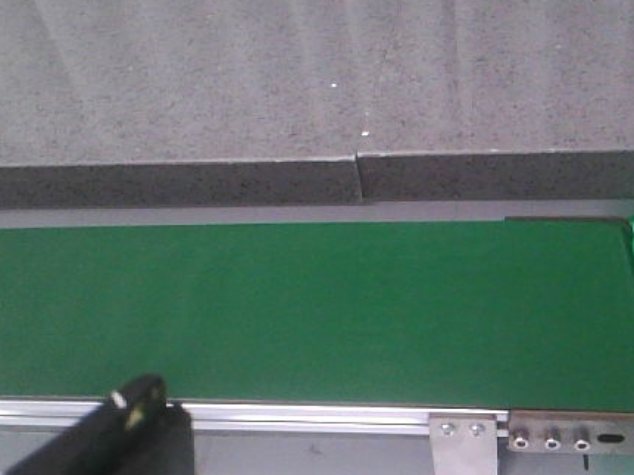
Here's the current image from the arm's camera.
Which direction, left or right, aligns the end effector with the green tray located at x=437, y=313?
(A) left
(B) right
B
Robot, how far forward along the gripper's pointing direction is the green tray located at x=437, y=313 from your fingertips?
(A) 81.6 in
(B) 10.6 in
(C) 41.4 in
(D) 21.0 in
B
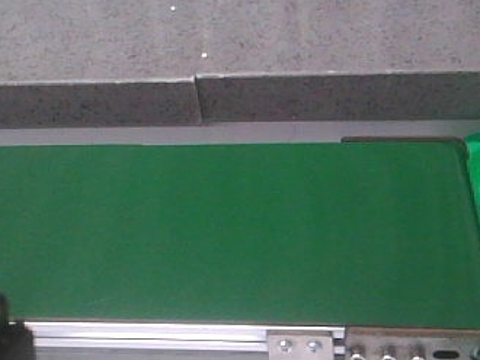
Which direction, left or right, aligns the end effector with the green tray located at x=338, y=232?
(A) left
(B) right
B
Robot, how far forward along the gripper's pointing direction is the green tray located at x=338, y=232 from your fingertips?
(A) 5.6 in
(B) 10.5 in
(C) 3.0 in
B
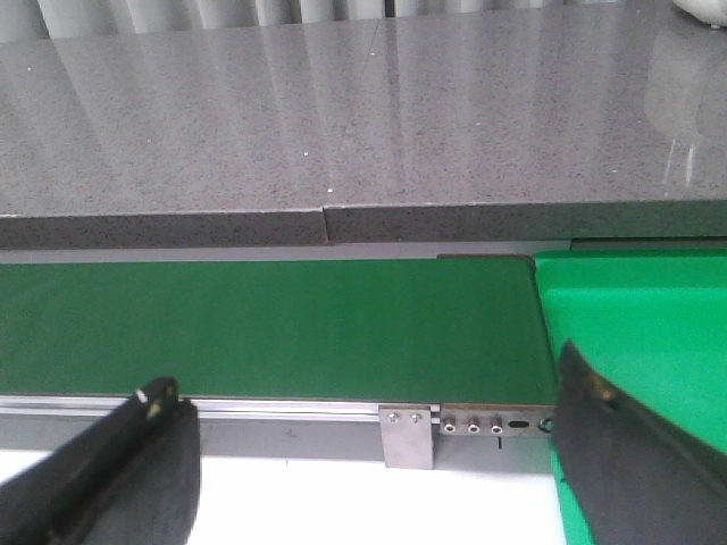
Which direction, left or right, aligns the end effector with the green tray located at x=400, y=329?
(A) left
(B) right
B
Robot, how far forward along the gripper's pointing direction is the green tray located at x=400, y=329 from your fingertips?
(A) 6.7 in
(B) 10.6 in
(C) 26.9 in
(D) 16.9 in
B
